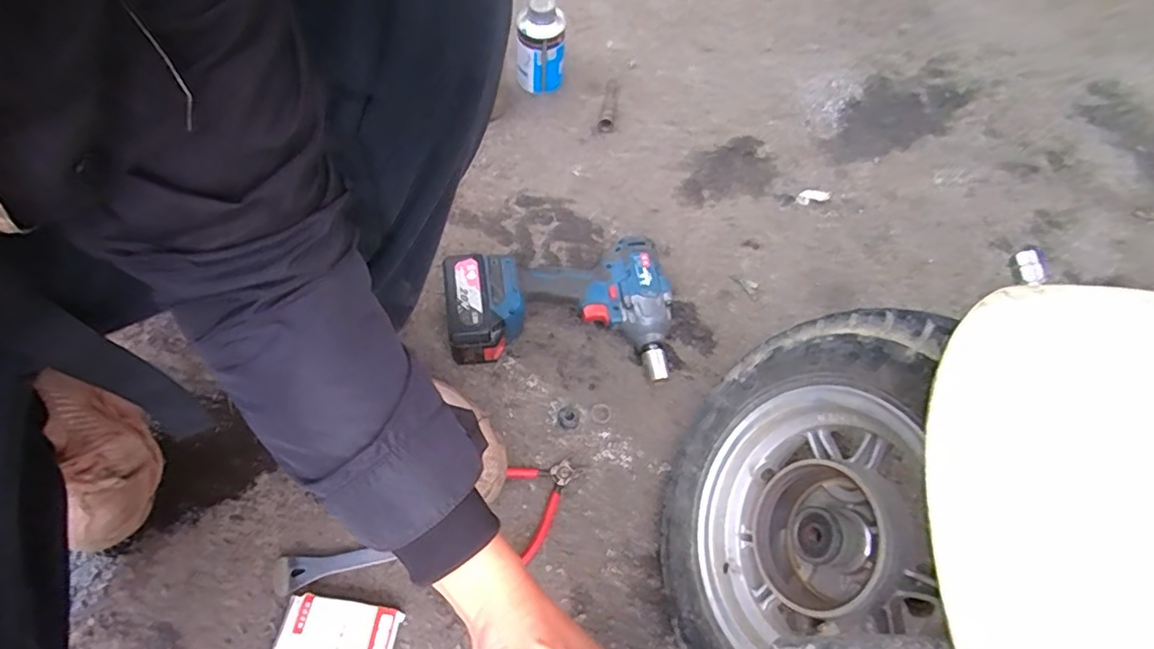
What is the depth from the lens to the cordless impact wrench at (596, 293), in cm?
64.9
